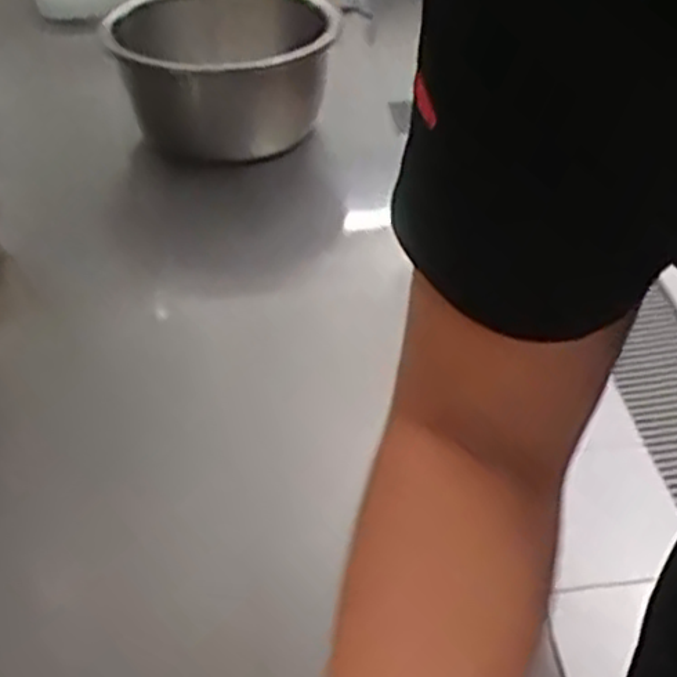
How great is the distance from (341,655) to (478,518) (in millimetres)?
73

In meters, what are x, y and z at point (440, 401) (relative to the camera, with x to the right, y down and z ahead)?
(0.042, 0.026, 0.391)

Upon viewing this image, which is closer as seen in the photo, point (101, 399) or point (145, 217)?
point (101, 399)

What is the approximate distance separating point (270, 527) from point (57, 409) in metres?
0.229

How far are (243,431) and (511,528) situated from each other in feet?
1.590

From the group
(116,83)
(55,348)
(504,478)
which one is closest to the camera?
(504,478)

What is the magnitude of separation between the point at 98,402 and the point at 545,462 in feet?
1.401

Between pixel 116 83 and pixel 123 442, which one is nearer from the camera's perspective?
pixel 123 442

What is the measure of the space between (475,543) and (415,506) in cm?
3.3

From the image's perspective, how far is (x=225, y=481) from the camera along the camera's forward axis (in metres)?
0.811

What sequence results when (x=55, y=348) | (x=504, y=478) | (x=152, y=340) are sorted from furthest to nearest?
(x=152, y=340) → (x=55, y=348) → (x=504, y=478)

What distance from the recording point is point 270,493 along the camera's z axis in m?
0.837

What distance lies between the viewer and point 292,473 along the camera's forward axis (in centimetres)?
85.9

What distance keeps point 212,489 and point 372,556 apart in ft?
1.416

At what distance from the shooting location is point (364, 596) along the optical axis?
37.0cm

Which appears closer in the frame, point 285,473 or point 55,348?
point 55,348

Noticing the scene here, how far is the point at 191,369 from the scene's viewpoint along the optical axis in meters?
0.803

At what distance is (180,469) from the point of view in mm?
776

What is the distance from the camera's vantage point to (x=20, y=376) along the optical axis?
663 millimetres

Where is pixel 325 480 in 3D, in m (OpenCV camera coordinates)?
(-0.012, 0.130, 0.875)

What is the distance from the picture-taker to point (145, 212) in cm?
80.3

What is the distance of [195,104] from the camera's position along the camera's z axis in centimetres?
78.6

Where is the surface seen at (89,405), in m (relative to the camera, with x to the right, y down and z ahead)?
(-0.185, 0.050, 0.714)
